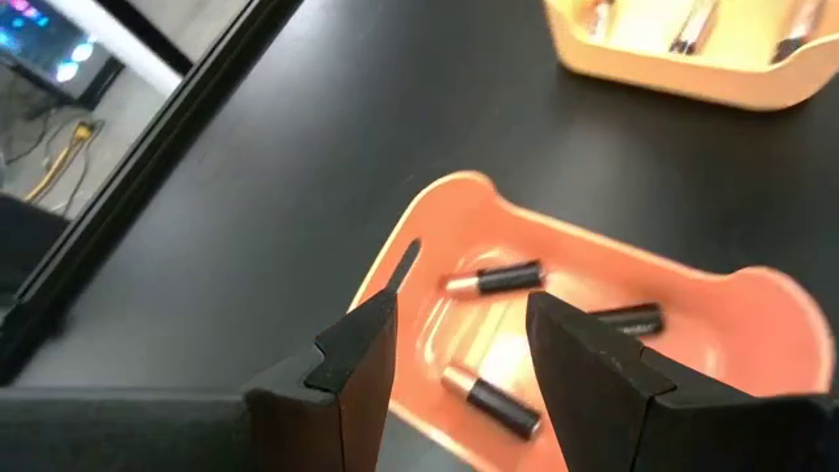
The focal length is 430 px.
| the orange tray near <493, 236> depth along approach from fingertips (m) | 0.11 |
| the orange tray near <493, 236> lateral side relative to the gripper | right |
